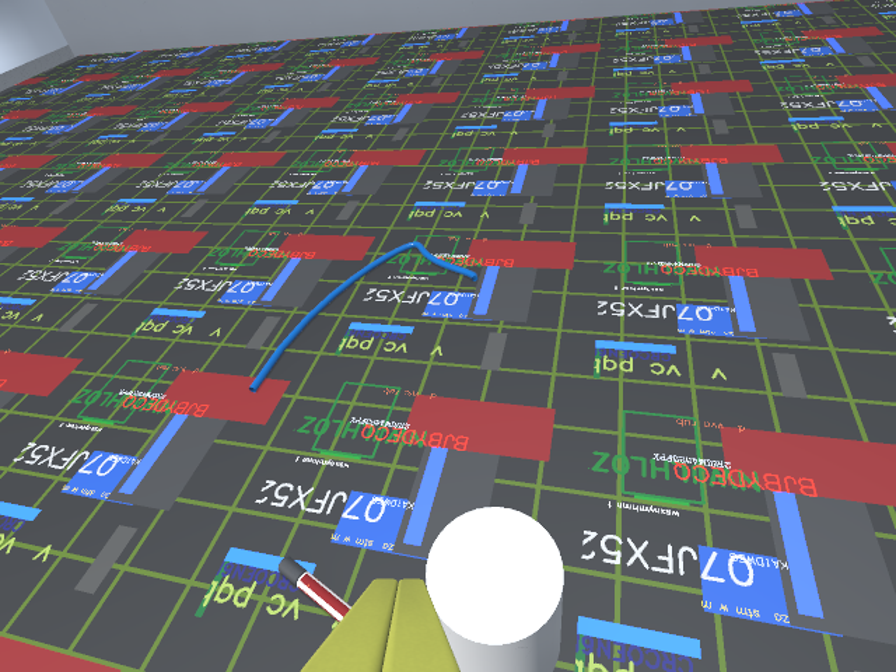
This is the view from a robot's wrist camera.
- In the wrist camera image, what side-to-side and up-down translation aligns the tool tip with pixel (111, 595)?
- 0.134 m to the left and 0.065 m down
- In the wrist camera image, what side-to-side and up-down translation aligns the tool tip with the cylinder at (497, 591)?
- 0.026 m to the right and 0.024 m down
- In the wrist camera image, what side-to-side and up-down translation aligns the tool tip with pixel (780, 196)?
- 0.255 m to the right and 0.136 m up
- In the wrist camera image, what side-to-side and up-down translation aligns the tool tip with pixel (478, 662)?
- 0.020 m to the right and 0.048 m down
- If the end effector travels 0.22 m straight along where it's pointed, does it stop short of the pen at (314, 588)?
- no
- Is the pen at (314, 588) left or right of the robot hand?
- left
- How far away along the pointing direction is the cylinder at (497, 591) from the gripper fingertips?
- approx. 0.041 m
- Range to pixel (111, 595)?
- approx. 0.235 m
